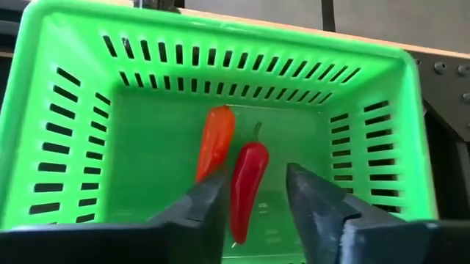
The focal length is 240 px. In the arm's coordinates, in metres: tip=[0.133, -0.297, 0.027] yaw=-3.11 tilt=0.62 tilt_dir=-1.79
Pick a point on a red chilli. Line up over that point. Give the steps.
Red chilli: at (246, 187)
Going straight down, the gripper lands at: (253, 175)
Gap right in the image ~ -0.003 m
Gap up in the image ~ -0.007 m
Image right, in the arm's axes = (cos(yaw), sin(yaw)) = (cos(-3.11), sin(-3.11)) = (-1.000, -0.032)
Image up, in the arm's axes = (-sin(yaw), cos(yaw)) = (0.032, -1.000)
Move = gap right * image right + gap up * image up = -0.003 * (-1.000, -0.032) + (-0.007) * (0.032, -1.000) = (0.003, 0.007) m
New position = tip + move = (0.133, -0.297) + (0.003, 0.007) = (0.136, -0.290) m
Length of the move = sqrt(0.003**2 + 0.007**2) = 0.008 m
Lined up already (within 0.02 m)? 0.008 < 0.02, so yes
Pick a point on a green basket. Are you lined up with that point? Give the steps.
Green basket: at (66, 109)
Going straight down, the gripper lands at: (253, 175)
Gap right in the image ~ -0.084 m
Gap up in the image ~ 0.024 m
Image right, in the arm's axes = (cos(yaw), sin(yaw)) = (cos(-3.11), sin(-3.11)) = (-1.000, -0.032)
Image up, in the arm's axes = (-sin(yaw), cos(yaw)) = (0.032, -1.000)
Move = gap right * image right + gap up * image up = -0.084 * (-1.000, -0.032) + 0.024 * (0.032, -1.000) = (0.085, -0.021) m
New position = tip + move = (0.133, -0.297) + (0.085, -0.021) = (0.218, -0.318) m
Length of the move = sqrt(0.085**2 + (-0.021)**2) = 0.088 m
Lined up (within 0.02 m)? 0.088 >= 0.02, so no
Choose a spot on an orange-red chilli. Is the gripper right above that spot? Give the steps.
Orange-red chilli: at (214, 143)
Going straight down, the gripper lands at: (253, 175)
Gap right in the image ~ -0.022 m
Gap up in the image ~ 0.016 m
Image right, in the arm's axes = (cos(yaw), sin(yaw)) = (cos(-3.11), sin(-3.11)) = (-1.000, -0.032)
Image up, in the arm's axes = (-sin(yaw), cos(yaw)) = (0.032, -1.000)
Move = gap right * image right + gap up * image up = -0.022 * (-1.000, -0.032) + 0.016 * (0.032, -1.000) = (0.023, -0.015) m
New position = tip + move = (0.133, -0.297) + (0.023, -0.015) = (0.156, -0.312) m
Length of the move = sqrt(0.023**2 + (-0.015)**2) = 0.027 m
Lined up (within 0.02 m)? 0.027 >= 0.02, so no
